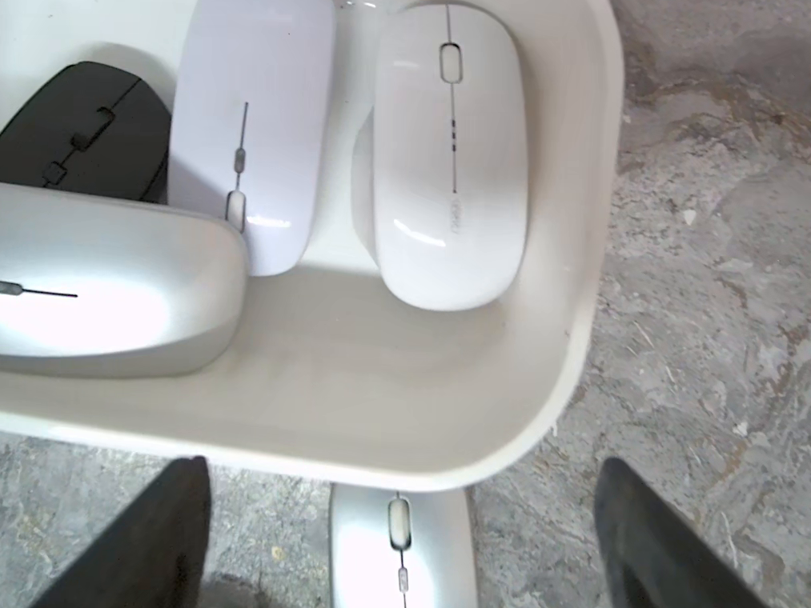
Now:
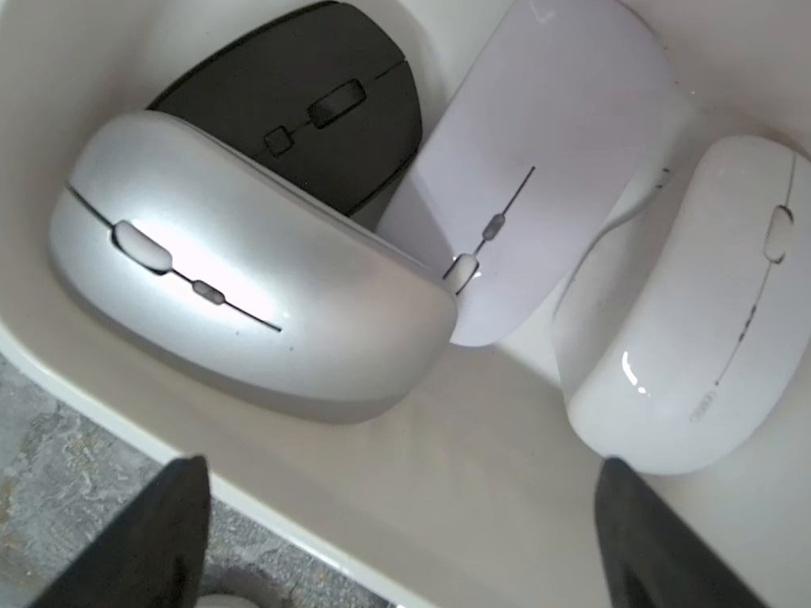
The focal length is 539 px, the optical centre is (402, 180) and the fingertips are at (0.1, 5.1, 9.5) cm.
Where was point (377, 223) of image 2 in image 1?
[169, 207]
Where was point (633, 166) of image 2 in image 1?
[329, 70]
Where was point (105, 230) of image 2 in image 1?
out of view
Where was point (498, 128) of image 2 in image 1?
[213, 88]
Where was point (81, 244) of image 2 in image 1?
out of view
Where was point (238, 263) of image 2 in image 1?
[22, 256]
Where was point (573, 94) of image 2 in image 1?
[256, 41]
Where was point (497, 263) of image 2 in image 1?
[257, 187]
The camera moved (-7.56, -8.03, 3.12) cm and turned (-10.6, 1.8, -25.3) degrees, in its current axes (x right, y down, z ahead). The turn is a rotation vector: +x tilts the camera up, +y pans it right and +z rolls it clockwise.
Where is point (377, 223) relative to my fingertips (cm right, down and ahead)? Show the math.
Match in image 1: (169, 207)
Lens distortion: small
With the camera's turn undone = (169, 207) rotated by (10.6, -1.8, 25.3) degrees = (176, -1)
Parallax in y = -1 - 223 = -224 px
Pixels from centre = -1 - 180 = -181 px
Depth = (focal length * move down - pixels from centre * move ahead) / parallax = (539 * (-8.03) - (-181) * 3.12) / (-224) = (-4328.17 - (-564.72)) / (-224) = -3763.45 / (-224) = 16.8 cm
Right of the camera = (x - centre x) * depth / focal length = (377 - 402) * 16.8 / 539 = -0.8 cm
Down from the camera = (y - centre y) * depth / focal length = (223 - 180) * 16.8 / 539 = 1.3 cm
Offset = (right, down, depth) - fingertips = (-0.8, 1.3, 16.8) - (0.1, 5.1, 9.5) = (-0.9, -3.8, 7.3) cm
Between the fingers? no
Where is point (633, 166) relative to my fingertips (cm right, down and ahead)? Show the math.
Match in image 1: (329, 70)
Lens distortion: small
With the camera's turn undone = (329, 70) rotated by (10.6, -1.8, 25.3) degrees = (387, -63)
Parallax in x = 387 - 633 = -246 px
Pixels from centre = 387 - 402 = -15 px
Depth = (focal length * move right - pixels from centre * move ahead) / parallax = (539 * (-7.56) - (-15) * 3.12) / (-246) = (-4074.84 - (-46.8)) / (-246) = -4028.04 / (-246) = 16.4 cm
Right of the camera = (x - centre x) * depth / focal length = (633 - 402) * 16.4 / 539 = 7.0 cm
Down from the camera = (y - centre y) * depth / focal length = (166 - 180) * 16.4 / 539 = -0.4 cm
Offset = (right, down, depth) - fingertips = (7.0, -0.4, 16.4) - (0.1, 5.1, 9.5) = (6.9, -5.5, 6.9) cm
Between the fingers? no
